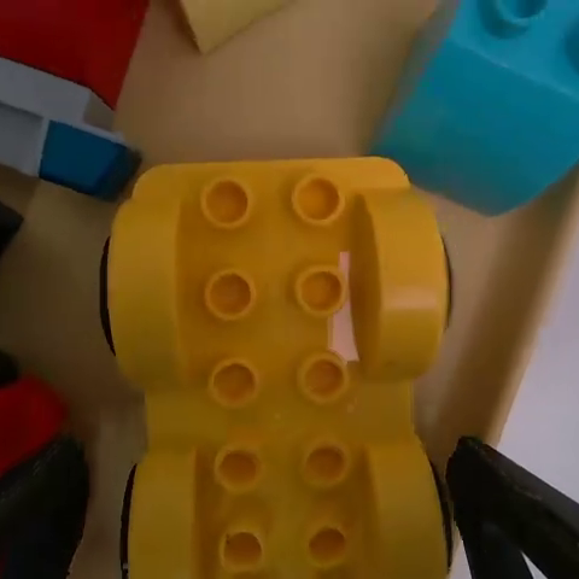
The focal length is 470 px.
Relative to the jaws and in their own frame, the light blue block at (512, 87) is forty-one millimetres to the right, sixty-nine millimetres up and fifteen millimetres forward.
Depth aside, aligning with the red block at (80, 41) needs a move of thirty-three millimetres to the left and seventy-six millimetres up.
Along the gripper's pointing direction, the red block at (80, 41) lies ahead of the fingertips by twenty-five millimetres.
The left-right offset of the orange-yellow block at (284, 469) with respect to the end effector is three millimetres to the right.
